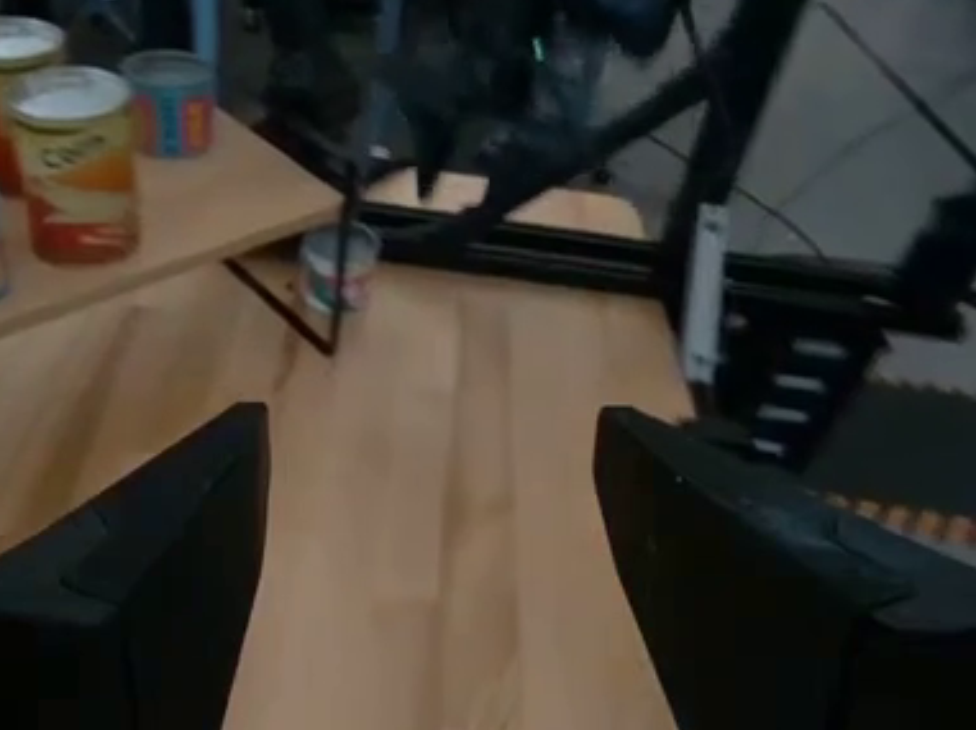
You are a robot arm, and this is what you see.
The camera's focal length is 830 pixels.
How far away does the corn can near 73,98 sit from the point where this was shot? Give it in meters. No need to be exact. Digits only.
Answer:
0.47
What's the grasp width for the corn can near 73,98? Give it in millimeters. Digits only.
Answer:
62
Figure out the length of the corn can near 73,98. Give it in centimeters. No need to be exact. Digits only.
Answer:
12
